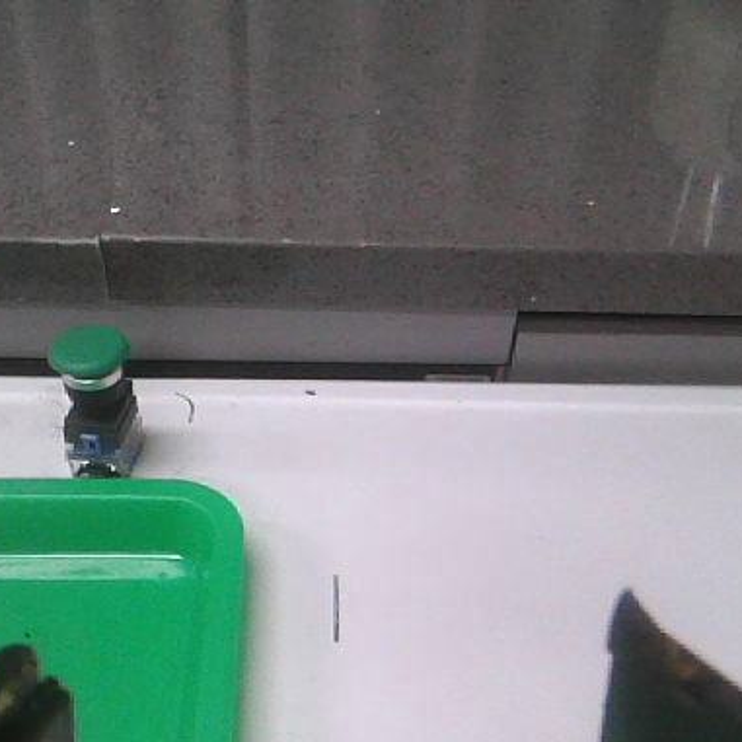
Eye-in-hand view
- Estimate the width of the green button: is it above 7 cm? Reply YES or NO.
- NO
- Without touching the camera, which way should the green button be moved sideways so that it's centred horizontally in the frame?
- right
